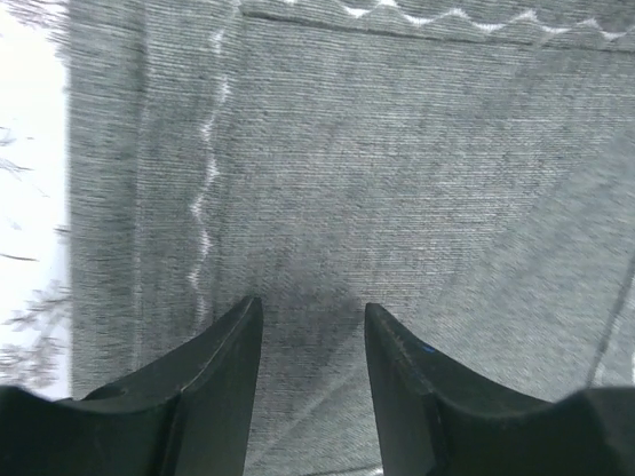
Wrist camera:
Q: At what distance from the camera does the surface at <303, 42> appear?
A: Approximately 0.125 m
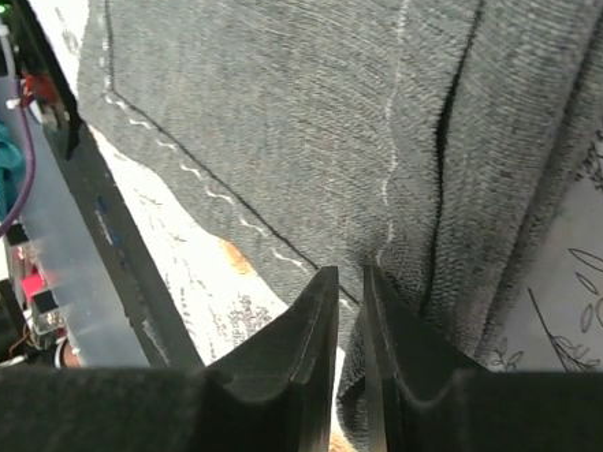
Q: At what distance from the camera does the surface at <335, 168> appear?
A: Approximately 0.155 m
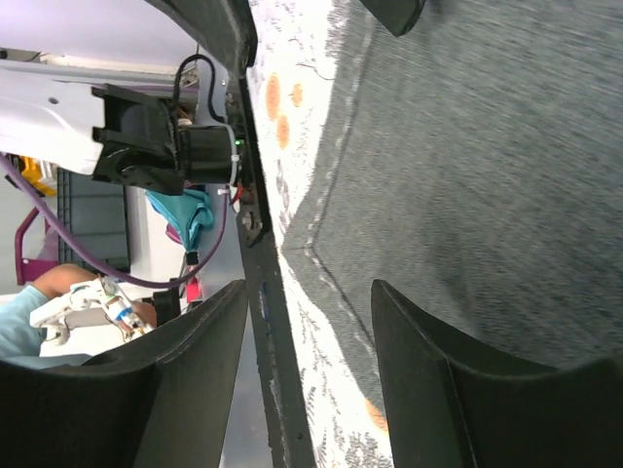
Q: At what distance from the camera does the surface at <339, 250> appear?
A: Approximately 0.225 m
